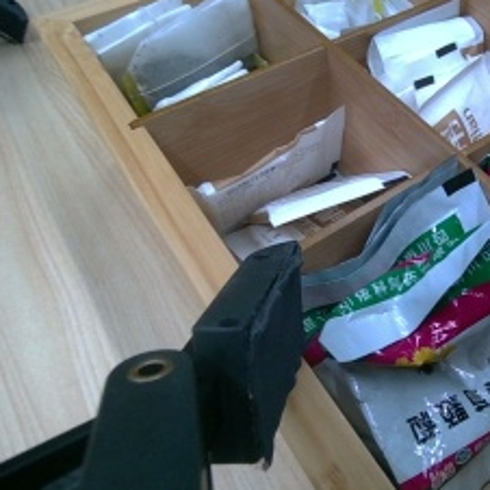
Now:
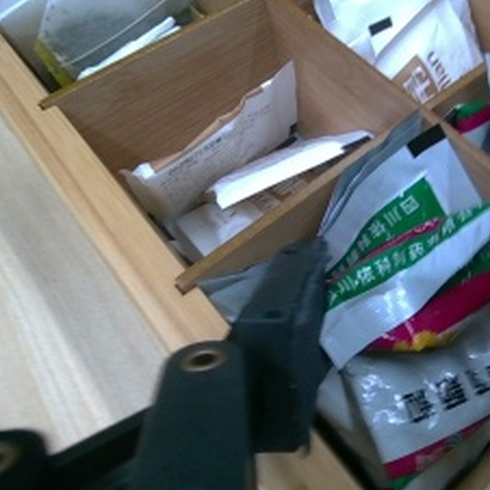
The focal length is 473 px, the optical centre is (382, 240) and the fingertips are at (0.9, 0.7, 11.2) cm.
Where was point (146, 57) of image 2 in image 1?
[222, 92]
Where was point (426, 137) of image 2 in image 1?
[459, 179]
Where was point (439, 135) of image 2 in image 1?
[470, 178]
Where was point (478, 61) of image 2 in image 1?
out of view
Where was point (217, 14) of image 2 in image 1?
[285, 61]
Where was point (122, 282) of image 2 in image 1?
[188, 279]
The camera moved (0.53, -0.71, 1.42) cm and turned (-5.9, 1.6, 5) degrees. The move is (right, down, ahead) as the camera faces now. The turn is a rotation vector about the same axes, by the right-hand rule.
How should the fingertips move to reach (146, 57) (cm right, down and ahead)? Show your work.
Same point in image 1: (222, 92)
Lens distortion: small
Without the rotation = (222, 92) rotated by (5.9, -1.6, -5) degrees = (186, 51)
Shift in x = 186 - 146 = 40 px
Pixels from centre = 186 - 382 = -196 px
Depth = (focal length * move right - pixels from centre * move ahead) / shift = (473 * 0.53 - (-196) * 1.42) / 40 = (250.69 - (-278.32)) / 40 = 529.01 / 40 = 13.2 cm
Right of the camera = (x - centre x) * depth / focal length = (146 - 382) * 13.2 / 473 = -6.6 cm
Down from the camera = (y - centre y) * depth / focal length = (57 - 240) * 13.2 / 473 = -5.1 cm
Offset = (right, down, depth) - fingertips = (-6.6, -5.1, 13.2) - (0.9, 0.7, 11.2) = (-7.5, -5.8, 2.0) cm
Is that point where the fingertips would close? no
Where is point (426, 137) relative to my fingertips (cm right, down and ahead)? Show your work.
Same point in image 1: (459, 179)
Lens distortion: small
Without the rotation = (459, 179) rotated by (5.9, -1.6, -5) degrees = (439, 123)
Shift in y = 123 - 137 = -14 px
Pixels from centre = 123 - 240 = -117 px
Depth = (focal length * move down - pixels from centre * move ahead) / shift = (473 * (-0.71) - (-117) * 1.42) / (-14) = (-335.83 - (-166.14)) / (-14) = -169.69 / (-14) = 12.1 cm
Right of the camera = (x - centre x) * depth / focal length = (426 - 382) * 12.1 / 473 = 1.1 cm
Down from the camera = (y - centre y) * depth / focal length = (137 - 240) * 12.1 / 473 = -2.6 cm
Offset = (right, down, depth) - fingertips = (1.1, -2.6, 12.1) - (0.9, 0.7, 11.2) = (0.2, -3.3, 0.9) cm
Is that point where the fingertips would close? no
